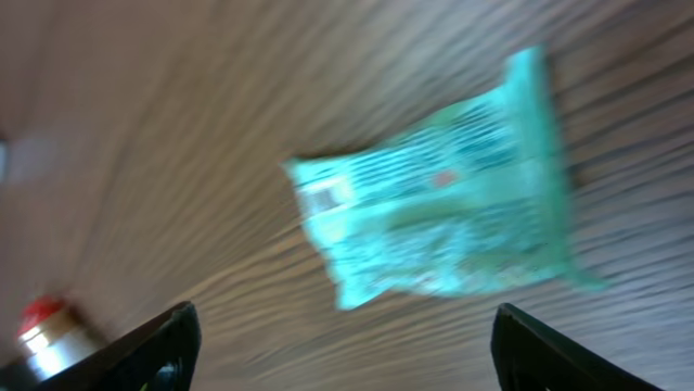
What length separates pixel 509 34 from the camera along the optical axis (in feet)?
0.42

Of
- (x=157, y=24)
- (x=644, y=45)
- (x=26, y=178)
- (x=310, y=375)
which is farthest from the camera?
(x=26, y=178)

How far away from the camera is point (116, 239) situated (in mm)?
312

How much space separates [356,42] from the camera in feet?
0.51

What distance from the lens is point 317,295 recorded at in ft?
0.74

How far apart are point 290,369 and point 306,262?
10.6 cm

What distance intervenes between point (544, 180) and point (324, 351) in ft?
0.58

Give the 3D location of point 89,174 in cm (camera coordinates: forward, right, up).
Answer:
(29.3, -21.4, 1.6)

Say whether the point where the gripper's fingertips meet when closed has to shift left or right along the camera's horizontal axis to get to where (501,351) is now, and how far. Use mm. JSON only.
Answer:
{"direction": "right", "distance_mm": 40}

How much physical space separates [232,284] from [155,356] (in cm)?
19.2

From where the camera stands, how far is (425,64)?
5.71 inches

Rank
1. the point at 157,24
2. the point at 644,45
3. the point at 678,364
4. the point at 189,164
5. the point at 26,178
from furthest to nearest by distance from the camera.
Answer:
the point at 26,178 > the point at 189,164 > the point at 157,24 > the point at 678,364 > the point at 644,45

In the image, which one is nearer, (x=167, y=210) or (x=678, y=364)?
(x=678, y=364)

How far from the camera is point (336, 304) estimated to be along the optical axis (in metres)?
0.22

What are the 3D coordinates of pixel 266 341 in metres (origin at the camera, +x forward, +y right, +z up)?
(0.267, -0.059, -0.112)

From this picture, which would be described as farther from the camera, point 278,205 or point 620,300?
point 278,205

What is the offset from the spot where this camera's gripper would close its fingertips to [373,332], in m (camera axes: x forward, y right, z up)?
(0.119, 0.018, -0.050)

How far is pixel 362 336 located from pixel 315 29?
175 millimetres

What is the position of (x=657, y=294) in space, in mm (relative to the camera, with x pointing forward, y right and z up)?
(138, 124, -40)

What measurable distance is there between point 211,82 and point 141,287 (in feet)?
0.74

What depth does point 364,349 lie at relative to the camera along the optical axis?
223mm

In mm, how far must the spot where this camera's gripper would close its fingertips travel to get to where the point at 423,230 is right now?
84

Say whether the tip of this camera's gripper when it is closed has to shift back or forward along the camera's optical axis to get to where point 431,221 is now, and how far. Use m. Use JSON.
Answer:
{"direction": "forward", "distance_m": 0.070}

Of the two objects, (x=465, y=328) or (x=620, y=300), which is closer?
(x=620, y=300)

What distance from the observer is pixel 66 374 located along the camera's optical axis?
5.9 centimetres

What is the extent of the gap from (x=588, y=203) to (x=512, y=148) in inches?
1.42

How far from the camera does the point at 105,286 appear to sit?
1.176ft
